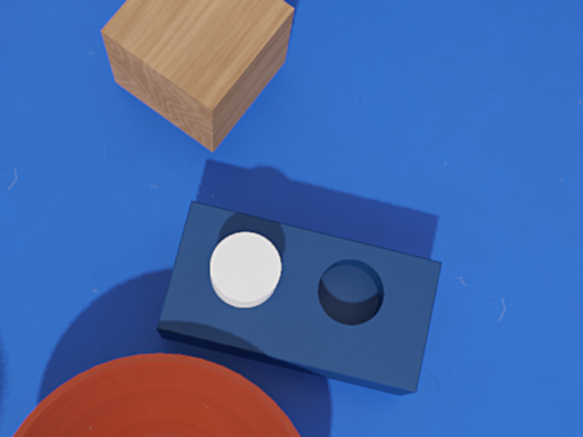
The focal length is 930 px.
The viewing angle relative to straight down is 14°.
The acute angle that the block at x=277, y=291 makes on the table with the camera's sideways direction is 13°.
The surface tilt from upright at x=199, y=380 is 27°.
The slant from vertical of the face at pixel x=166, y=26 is 90°.
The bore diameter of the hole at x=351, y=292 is 0.9 in.
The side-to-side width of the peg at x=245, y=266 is 0.9 in.
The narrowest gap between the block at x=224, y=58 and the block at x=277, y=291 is 1.1 in.
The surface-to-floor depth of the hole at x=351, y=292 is 0.5 in.
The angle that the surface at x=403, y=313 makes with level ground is 0°.
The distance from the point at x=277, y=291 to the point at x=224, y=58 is 3.2 in.
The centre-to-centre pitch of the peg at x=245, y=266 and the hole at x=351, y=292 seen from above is 1.4 in.
